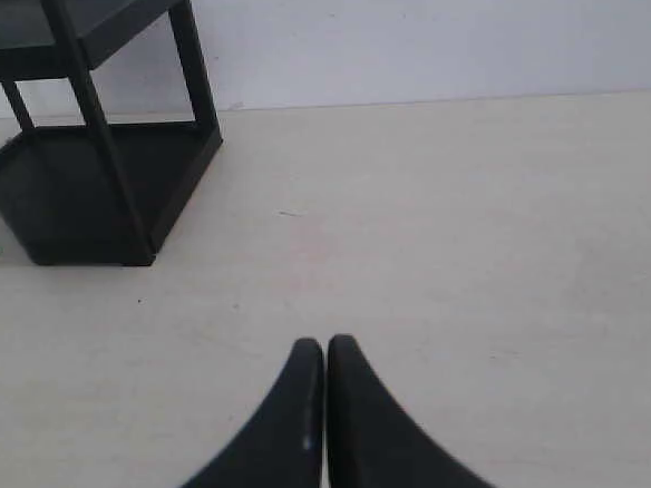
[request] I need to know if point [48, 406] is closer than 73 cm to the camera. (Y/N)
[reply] Y
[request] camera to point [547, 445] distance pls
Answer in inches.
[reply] That's 11.4 in.
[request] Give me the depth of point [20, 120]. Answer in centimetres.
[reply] Somewhere near 61.1 cm.
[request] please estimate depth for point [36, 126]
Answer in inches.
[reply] Somewhere near 27.4 in.
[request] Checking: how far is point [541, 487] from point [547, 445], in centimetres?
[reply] Straight line: 2.5 cm.
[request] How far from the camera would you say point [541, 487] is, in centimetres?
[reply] Its depth is about 27.2 cm.
